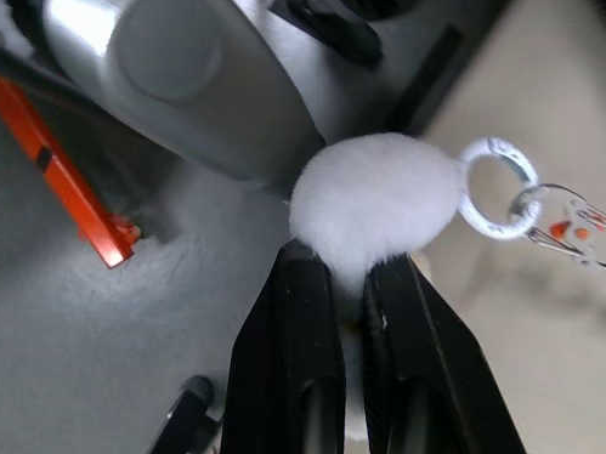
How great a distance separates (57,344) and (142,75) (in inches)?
30.95

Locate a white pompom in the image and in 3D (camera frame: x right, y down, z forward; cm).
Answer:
[374, 204], at (1.2, -0.4, 8.0)

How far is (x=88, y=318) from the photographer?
85.6 centimetres

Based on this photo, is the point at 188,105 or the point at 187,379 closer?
the point at 188,105

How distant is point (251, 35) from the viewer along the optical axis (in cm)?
27.3

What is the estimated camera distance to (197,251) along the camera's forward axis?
0.847 m

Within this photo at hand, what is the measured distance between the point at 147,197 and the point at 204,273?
0.169 m

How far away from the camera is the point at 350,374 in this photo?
81mm

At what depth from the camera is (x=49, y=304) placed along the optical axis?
85.6 centimetres

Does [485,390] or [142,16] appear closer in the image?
[485,390]

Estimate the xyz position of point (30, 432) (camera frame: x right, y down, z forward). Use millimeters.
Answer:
(-495, 375, 870)

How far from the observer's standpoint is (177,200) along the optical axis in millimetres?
841

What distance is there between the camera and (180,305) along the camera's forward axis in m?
0.852

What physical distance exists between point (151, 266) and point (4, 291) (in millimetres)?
278

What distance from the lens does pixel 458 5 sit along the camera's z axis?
83.1 cm

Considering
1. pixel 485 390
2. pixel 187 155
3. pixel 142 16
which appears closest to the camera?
pixel 485 390

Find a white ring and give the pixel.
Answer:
(498, 188)

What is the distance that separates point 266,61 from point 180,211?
23.10 inches

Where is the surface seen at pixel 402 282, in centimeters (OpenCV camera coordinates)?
(1.5, 0.8, 7.5)

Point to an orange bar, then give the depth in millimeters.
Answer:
(54, 160), 770 millimeters
